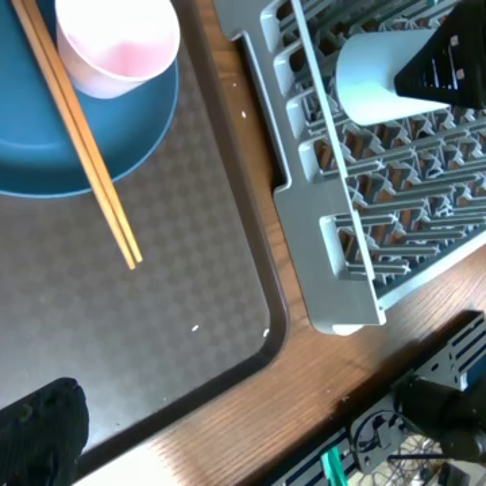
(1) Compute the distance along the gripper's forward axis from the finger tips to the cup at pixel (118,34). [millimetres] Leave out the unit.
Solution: 255
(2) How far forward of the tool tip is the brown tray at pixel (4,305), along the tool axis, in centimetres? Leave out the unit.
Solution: 19.0
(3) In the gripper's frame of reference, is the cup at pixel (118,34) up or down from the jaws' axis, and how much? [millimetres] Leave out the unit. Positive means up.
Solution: 70
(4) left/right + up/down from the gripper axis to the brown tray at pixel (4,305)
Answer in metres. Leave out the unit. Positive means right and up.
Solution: -0.204, -0.106
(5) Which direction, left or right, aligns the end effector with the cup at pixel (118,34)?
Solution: left
